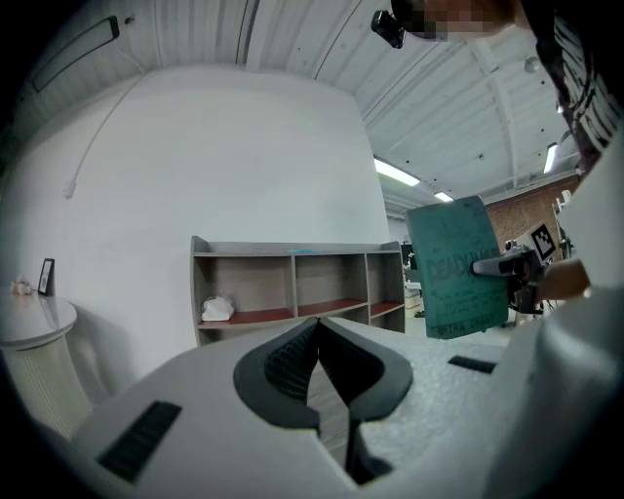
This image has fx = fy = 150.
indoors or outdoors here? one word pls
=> indoors
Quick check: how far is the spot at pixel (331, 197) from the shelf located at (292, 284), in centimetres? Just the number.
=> 48.6
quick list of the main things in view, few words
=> shelf unit, green book-like item, gripper, round white table, small frame, ceiling lights, person
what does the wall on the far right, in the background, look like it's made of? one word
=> brick
